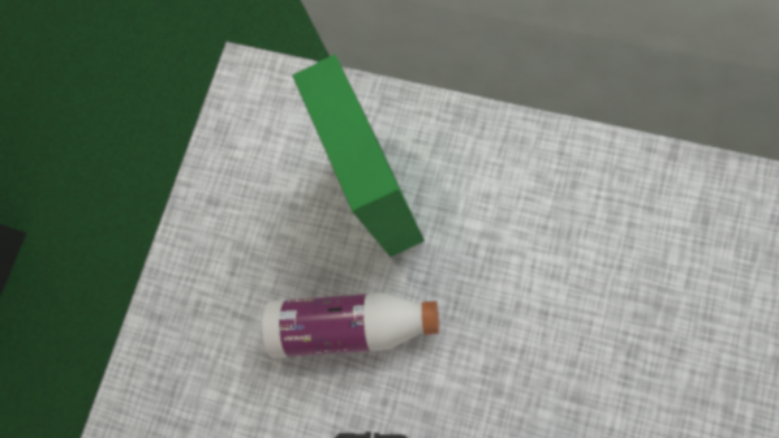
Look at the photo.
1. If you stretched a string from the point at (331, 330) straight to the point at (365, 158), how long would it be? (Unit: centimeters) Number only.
18
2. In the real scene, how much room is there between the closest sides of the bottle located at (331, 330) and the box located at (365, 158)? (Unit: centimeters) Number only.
4
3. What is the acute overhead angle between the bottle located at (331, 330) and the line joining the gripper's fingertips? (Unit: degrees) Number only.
5
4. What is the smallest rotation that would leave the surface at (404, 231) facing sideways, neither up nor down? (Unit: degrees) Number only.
0
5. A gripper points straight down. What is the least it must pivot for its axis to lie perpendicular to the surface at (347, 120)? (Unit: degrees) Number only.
0
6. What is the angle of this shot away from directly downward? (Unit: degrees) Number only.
17
